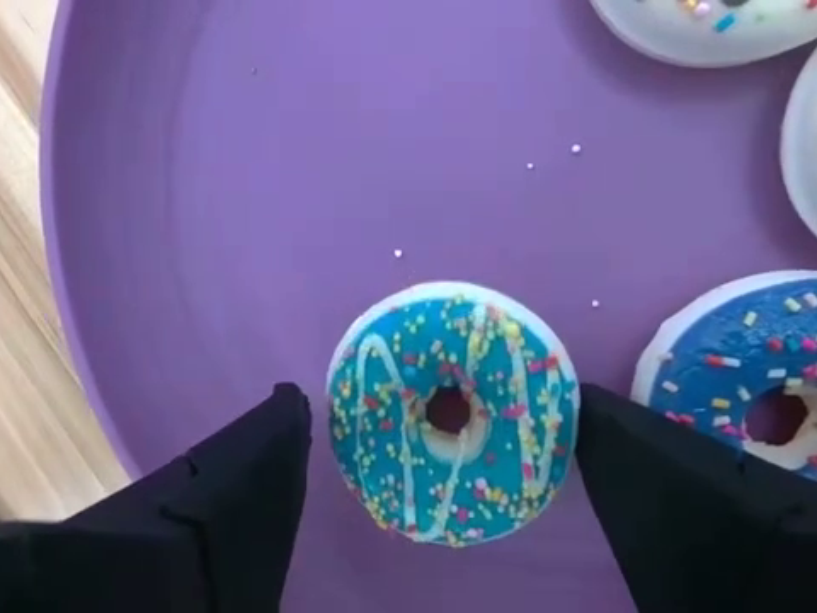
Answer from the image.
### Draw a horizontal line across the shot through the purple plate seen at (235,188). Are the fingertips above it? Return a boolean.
False.

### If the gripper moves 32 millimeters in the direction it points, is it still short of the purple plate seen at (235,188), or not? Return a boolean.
False

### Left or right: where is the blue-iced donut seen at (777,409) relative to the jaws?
With the gripper as reference, the blue-iced donut seen at (777,409) sits to the right.

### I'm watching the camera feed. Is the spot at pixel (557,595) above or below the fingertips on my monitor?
The spot at pixel (557,595) appears below the fingertips in the photo.

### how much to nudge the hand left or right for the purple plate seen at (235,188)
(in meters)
I need to move sideways to line up with the purple plate seen at (235,188), and the move is 0.043 meters to the left.

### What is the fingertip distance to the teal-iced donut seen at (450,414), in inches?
The distance from the fingertips to the teal-iced donut seen at (450,414) is 0.2 inches.

